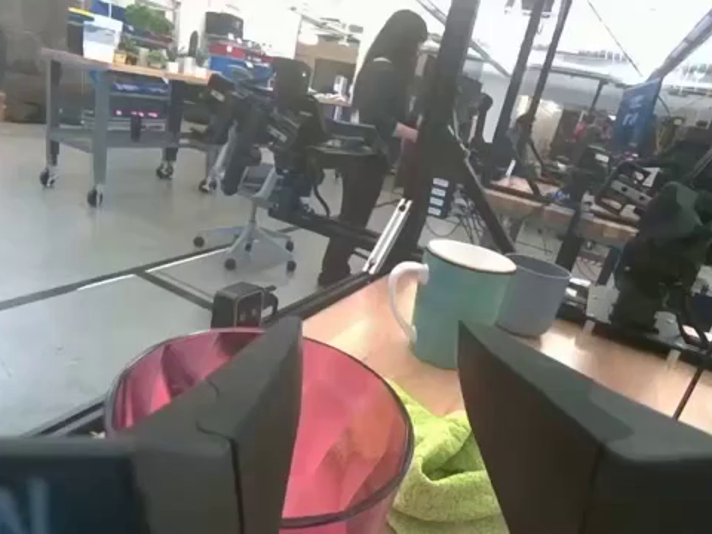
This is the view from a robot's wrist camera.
If I'm looking through this camera, how far away is the spot at pixel (101, 325)? Answer in a sentence.
The scene depth at the spot at pixel (101, 325) is 2.00 m.
If I'm looking through this camera, how far away is the spot at pixel (114, 235)? Answer in a sentence.
The range from the camera to the spot at pixel (114, 235) is 2.95 m.
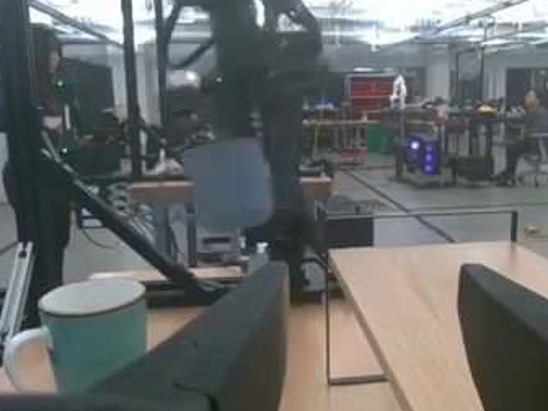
If I'm looking through this camera, how far away is the spot at pixel (297, 227)? Answer in a sentence.
The scene depth at the spot at pixel (297, 227) is 0.78 m.
If I'm looking through this camera, how far away is the spot at pixel (499, 263)? Answer in a sentence.
The range from the camera to the spot at pixel (499, 263) is 0.47 m.
